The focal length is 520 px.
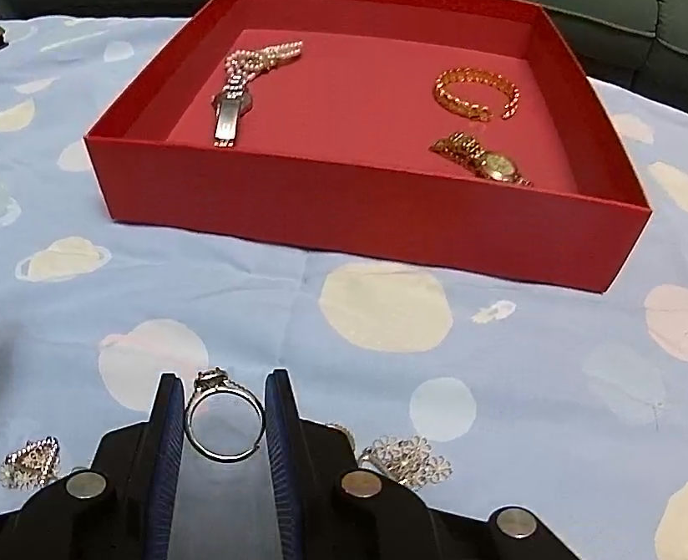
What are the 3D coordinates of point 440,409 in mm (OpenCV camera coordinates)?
(36, 46, 178)

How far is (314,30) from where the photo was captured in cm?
37.4

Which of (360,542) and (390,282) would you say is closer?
(360,542)

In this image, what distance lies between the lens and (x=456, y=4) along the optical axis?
0.344 meters

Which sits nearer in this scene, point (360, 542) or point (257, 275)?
point (360, 542)

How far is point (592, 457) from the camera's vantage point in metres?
0.167

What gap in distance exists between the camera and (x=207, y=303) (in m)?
0.201

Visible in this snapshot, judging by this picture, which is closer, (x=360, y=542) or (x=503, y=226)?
(x=360, y=542)

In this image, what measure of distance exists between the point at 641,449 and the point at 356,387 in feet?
0.387

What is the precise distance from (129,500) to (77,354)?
0.416ft

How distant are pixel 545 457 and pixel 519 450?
0.011 metres

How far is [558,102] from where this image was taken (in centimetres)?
29.9

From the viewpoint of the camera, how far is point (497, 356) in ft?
0.635

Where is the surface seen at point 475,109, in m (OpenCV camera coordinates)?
(0.085, -0.102, 0.299)

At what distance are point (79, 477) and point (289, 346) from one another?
0.120m

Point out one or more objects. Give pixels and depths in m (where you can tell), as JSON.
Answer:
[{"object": "red tray", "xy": [354, 205], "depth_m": 0.200}, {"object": "blue spotted cloth", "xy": [555, 379], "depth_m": 0.188}, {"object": "gold watch", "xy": [485, 162], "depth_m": 0.259}, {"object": "gold bracelet", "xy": [476, 94]}, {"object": "silver watch", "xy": [235, 103], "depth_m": 0.272}, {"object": "silver ring", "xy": [223, 422]}]

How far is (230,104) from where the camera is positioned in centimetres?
27.1

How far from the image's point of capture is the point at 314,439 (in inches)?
3.80
